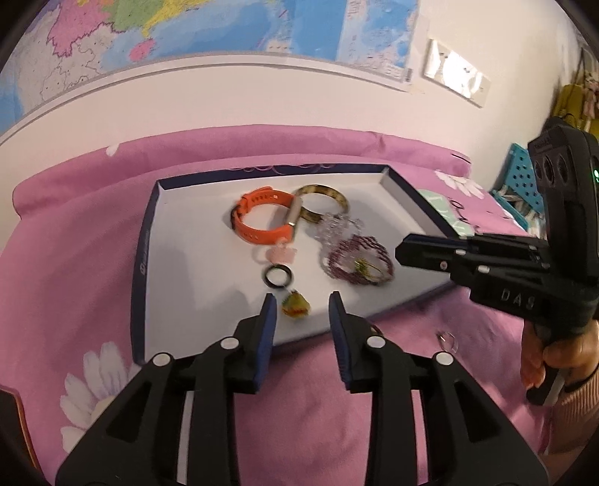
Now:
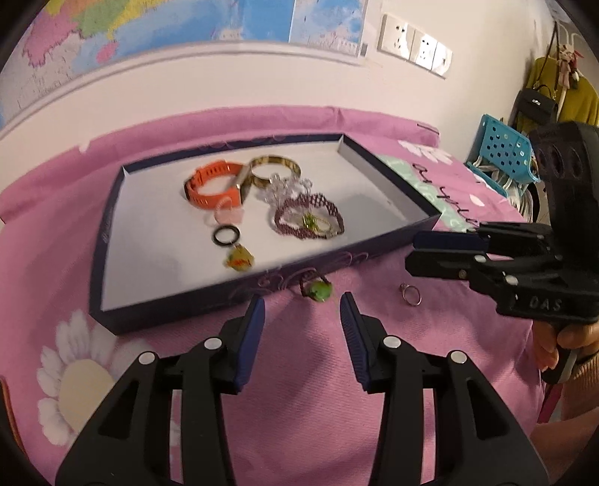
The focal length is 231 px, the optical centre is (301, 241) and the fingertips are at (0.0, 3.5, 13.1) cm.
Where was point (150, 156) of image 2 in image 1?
[188, 171]
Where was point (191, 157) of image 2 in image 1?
[234, 179]
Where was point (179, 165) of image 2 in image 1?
[220, 187]
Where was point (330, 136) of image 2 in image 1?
[374, 167]
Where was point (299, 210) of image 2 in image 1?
[351, 253]
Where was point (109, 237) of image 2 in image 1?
[146, 267]
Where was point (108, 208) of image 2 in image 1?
[144, 231]
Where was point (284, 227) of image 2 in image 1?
[337, 270]
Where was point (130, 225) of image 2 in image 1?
[168, 253]
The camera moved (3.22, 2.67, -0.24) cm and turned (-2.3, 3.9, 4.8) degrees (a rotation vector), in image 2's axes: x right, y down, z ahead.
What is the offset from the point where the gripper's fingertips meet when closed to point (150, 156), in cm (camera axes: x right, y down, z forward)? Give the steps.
In image 1: (188, 171)
Lens distortion: too large to triangulate
Estimated depth ≈ 20.6 cm
Right of the camera ≈ -17.1 cm
Down from the camera ≈ -9.7 cm
From the fingertips = (right, down, depth) - fingertips = (-17.1, -9.7, 20.6) - (0.0, 3.5, 13.1) = (-17.1, -13.2, 7.5) cm
Between the fingers? no
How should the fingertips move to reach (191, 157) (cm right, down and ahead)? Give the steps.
In image 1: (234, 179)
Lens distortion: too large to triangulate
Estimated depth ≈ 22.8 cm
Right of the camera ≈ -12.4 cm
Down from the camera ≈ -9.5 cm
From the fingertips = (right, down, depth) - fingertips = (-12.4, -9.5, 22.8) - (0.0, 3.5, 13.1) = (-12.4, -13.0, 9.7) cm
Between the fingers? no
